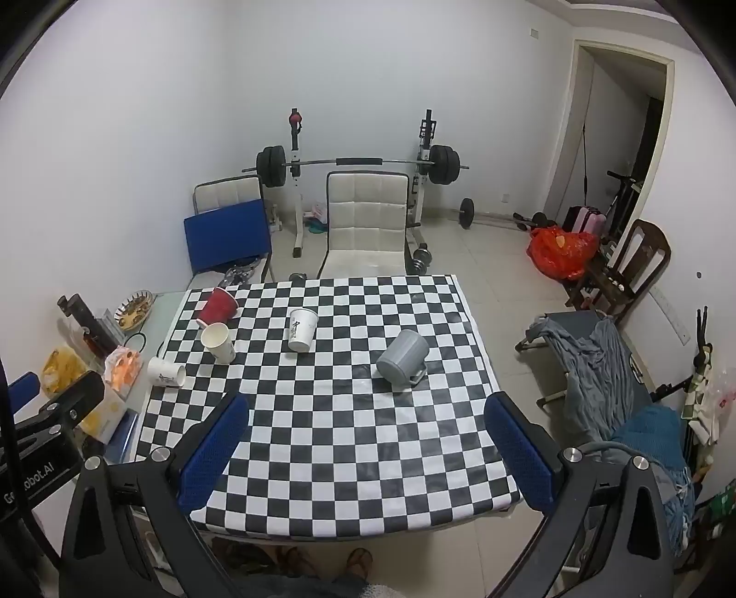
The nearer to the camera, of the point at column 306, row 429 and the point at column 329, row 520, is the point at column 329, row 520.
The nearer to the camera, of the point at column 195, row 192 and the point at column 464, row 408, is the point at column 464, row 408.
The nearer to the camera, of the point at column 392, row 251 and the point at column 324, row 292, is the point at column 324, row 292.
From the lens, the point at column 394, row 104 is about 1815 millimeters away.
The actual distance between the point at column 394, row 104 and the point at column 324, row 292 is close to 1909 millimeters.
